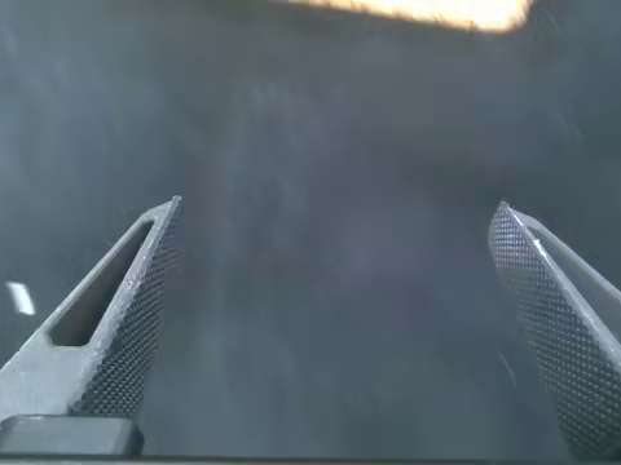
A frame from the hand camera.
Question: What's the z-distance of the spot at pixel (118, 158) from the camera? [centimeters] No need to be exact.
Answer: about 32 centimeters

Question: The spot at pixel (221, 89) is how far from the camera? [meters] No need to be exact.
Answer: about 0.33 meters

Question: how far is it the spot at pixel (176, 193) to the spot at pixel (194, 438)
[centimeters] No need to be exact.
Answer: about 18 centimeters

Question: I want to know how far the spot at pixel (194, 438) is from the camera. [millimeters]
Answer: about 299 millimeters

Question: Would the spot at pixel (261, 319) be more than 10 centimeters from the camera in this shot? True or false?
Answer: true

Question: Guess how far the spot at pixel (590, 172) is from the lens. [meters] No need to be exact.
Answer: about 0.31 meters

